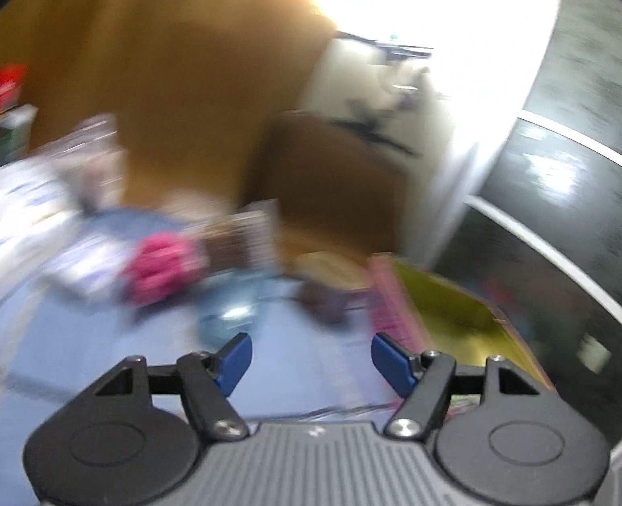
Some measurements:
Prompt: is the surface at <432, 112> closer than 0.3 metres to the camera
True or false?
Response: false

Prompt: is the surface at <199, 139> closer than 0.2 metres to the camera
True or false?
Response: false

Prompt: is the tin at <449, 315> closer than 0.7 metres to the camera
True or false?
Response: true

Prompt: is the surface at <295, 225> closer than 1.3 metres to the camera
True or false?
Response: true

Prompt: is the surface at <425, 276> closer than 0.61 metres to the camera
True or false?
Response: true

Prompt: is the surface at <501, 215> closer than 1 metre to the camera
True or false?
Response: true

